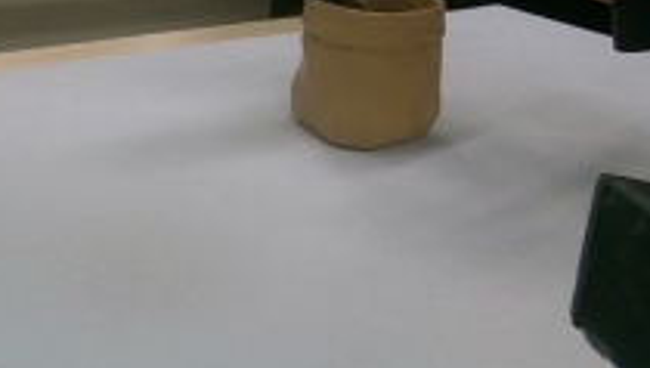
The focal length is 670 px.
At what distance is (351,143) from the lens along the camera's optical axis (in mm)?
381

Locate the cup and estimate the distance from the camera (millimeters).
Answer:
(369, 72), 363 millimeters

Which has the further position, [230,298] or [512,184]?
[512,184]

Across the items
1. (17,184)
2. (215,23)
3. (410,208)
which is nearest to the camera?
(17,184)

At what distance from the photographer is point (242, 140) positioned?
0.373 meters

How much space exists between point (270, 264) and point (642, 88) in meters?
0.383

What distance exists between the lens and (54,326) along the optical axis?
22.3 cm

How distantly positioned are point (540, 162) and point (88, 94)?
267 mm

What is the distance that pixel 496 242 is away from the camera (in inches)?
12.54

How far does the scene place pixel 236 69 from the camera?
476 millimetres

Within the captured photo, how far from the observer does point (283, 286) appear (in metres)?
0.265

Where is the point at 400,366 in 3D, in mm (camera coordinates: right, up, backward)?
(24, -61, -237)

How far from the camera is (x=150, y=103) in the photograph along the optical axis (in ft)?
1.318

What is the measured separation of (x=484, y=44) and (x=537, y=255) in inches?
12.78

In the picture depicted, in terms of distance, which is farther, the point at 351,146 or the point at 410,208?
the point at 351,146

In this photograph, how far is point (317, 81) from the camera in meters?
0.374

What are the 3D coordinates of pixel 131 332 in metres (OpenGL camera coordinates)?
(-0.067, -0.052, -0.227)

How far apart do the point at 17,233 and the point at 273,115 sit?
186 millimetres
